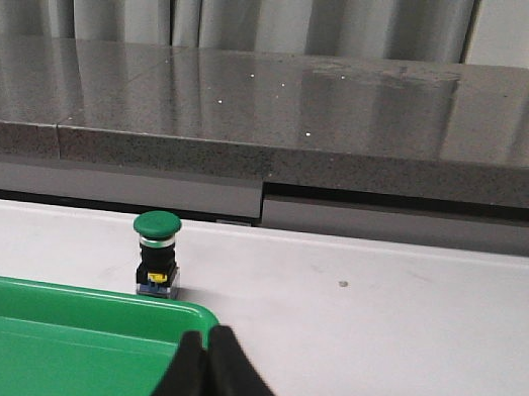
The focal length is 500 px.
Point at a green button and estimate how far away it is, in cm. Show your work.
Location: (157, 224)
Opposite edges: (134, 224), (180, 224)
Apparent size = 180 − 134 = 46 px
Real size ≈ 3.6 cm
Depth = focal length × real size / apparent size = 500 × 3.6 / 46 = 39.1 cm
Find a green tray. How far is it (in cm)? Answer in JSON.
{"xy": [13, 378], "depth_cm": 34.4}
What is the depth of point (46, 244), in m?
0.506
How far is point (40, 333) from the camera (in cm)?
38.6
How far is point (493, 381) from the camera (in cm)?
36.0
